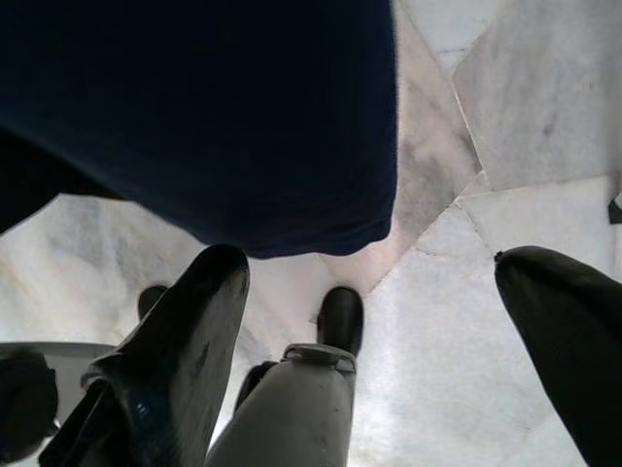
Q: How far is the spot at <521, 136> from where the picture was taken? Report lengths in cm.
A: Around 58.3 centimeters.
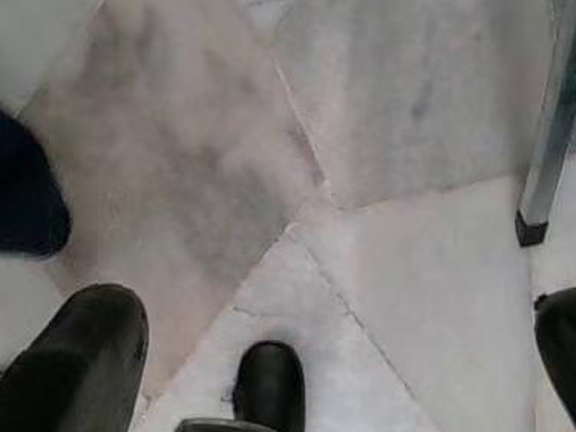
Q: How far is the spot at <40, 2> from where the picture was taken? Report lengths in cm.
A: Around 64.4 centimeters.
